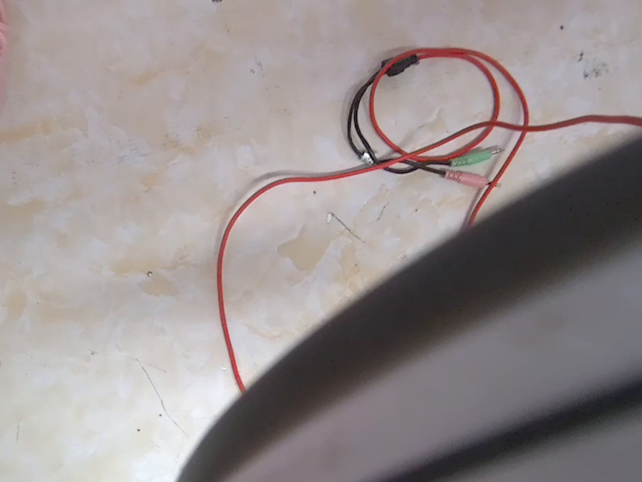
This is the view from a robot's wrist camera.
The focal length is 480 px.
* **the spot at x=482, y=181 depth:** 44 cm
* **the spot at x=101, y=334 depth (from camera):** 31 cm
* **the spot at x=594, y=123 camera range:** 49 cm
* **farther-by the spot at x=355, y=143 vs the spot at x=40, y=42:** 8 cm
